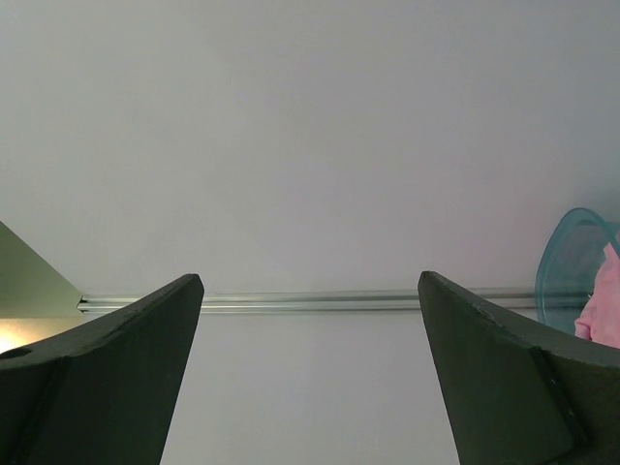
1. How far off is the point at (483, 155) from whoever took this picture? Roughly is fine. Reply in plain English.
Around 0.44 meters.
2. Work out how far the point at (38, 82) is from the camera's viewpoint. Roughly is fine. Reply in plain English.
Its depth is about 0.42 meters.
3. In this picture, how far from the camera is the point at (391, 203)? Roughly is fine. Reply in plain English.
I'd estimate 0.51 meters.
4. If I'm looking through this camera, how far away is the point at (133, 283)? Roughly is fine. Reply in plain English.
Looks like 0.72 meters.
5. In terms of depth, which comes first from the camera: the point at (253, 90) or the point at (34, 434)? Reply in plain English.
The point at (34, 434), by the look of it.
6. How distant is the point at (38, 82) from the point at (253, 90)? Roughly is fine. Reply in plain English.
roughly 0.25 meters
